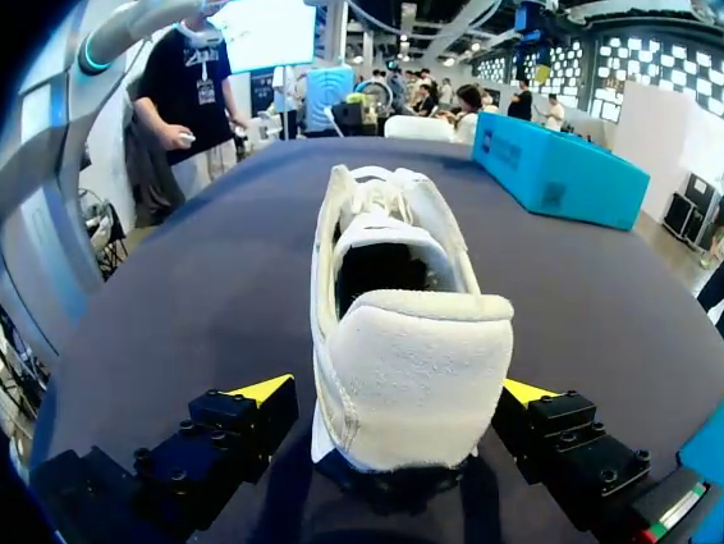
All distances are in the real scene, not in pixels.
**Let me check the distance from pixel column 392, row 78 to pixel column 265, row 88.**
2.39 meters

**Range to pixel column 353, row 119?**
2.31 meters

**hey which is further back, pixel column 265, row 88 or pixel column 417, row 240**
pixel column 265, row 88

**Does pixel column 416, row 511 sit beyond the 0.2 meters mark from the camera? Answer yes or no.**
no

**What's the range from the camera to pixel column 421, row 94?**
3.32 meters

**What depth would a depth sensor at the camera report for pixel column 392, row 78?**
2.69 meters

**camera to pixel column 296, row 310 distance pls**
0.22 meters

